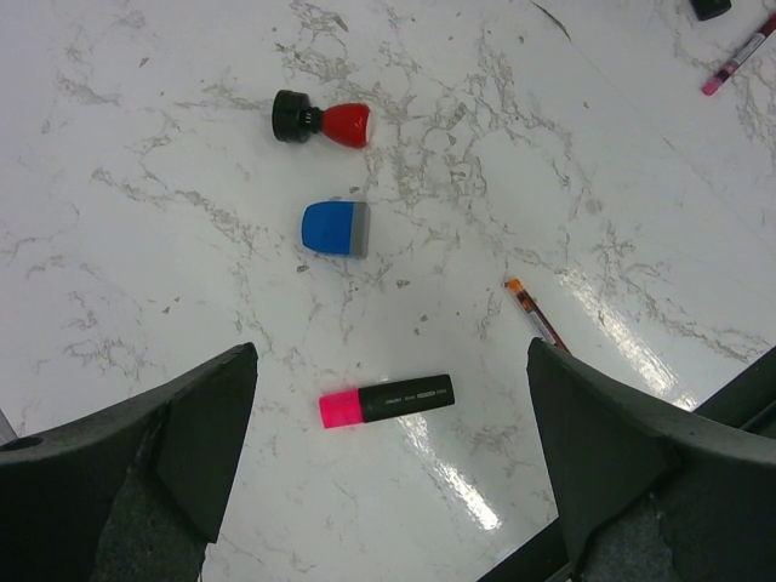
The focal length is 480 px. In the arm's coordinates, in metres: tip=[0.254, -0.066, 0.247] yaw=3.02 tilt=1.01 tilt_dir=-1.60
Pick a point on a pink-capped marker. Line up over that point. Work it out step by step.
Pink-capped marker: at (725, 75)
Spot straight below the gripper: (435, 353)
Gap right in the picture ≈ 0.234 m
Gap up in the picture ≈ 0.217 m
Picture right, in the arm's axes = (cos(yaw), sin(yaw)) = (cos(3.02), sin(3.02)) = (-0.993, 0.121)
Picture up, in the arm's axes = (-sin(yaw), cos(yaw)) = (-0.121, -0.993)
Move = gap right × picture right + gap up × picture up = 0.234 × (-0.993, 0.121) + 0.217 × (-0.121, -0.993) = (-0.259, -0.187) m
New position = tip + move = (0.254, -0.066) + (-0.259, -0.187) = (-0.005, -0.253) m
Length of the move = √((-0.259)² + (-0.187)²) = 0.319 m
Lined up already (within 0.02 m)? 0.319 ≥ 0.02, so no
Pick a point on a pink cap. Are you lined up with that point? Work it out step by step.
Pink cap: at (341, 409)
Spot straight below the gripper: (435, 353)
Gap right in the picture ≈ -0.072 m
Gap up in the picture ≈ -0.043 m
Picture right, in the arm's axes = (cos(yaw), sin(yaw)) = (cos(3.02), sin(3.02)) = (-0.993, 0.121)
Picture up, in the arm's axes = (-sin(yaw), cos(yaw)) = (-0.121, -0.993)
Move = gap right × picture right + gap up × picture up = -0.072 × (-0.993, 0.121) + (-0.043) × (-0.121, -0.993) = (0.077, 0.034) m
New position = tip + move = (0.254, -0.066) + (0.077, 0.034) = (0.331, -0.032) m
Length of the move = √(0.077² + 0.034²) = 0.084 m
Lined up (within 0.02 m)? 0.084 ≥ 0.02, so no
